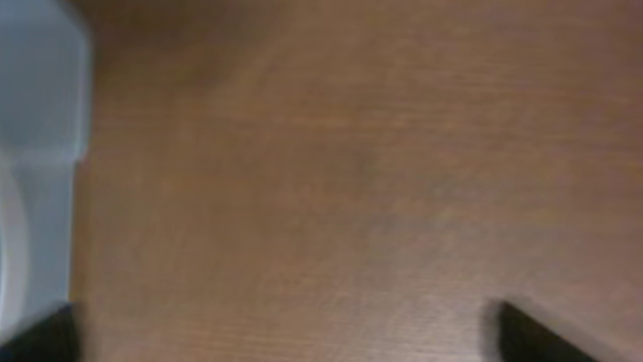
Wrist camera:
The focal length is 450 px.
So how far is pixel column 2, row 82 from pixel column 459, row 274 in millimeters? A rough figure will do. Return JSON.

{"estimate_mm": 255}

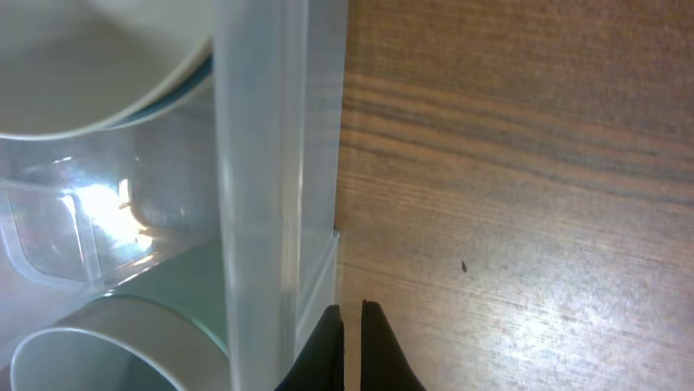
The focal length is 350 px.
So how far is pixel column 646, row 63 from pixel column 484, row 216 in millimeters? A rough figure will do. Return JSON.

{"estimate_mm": 93}

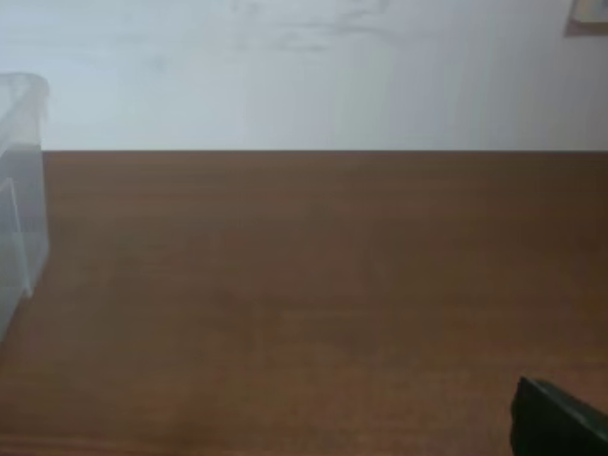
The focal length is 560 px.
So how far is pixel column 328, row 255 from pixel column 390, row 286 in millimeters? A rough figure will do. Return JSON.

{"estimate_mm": 56}

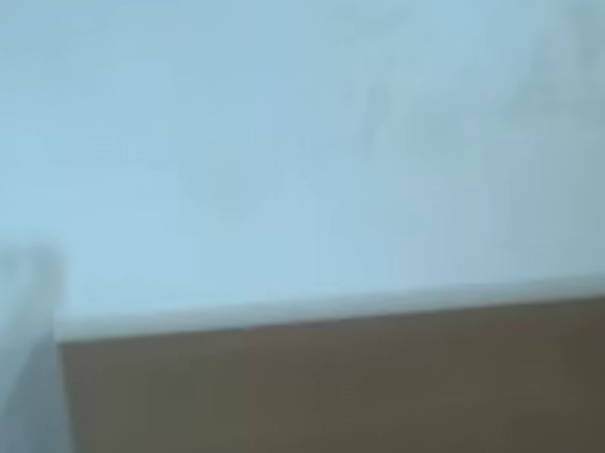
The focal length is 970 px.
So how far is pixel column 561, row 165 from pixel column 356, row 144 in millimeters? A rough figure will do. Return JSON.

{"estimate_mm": 127}

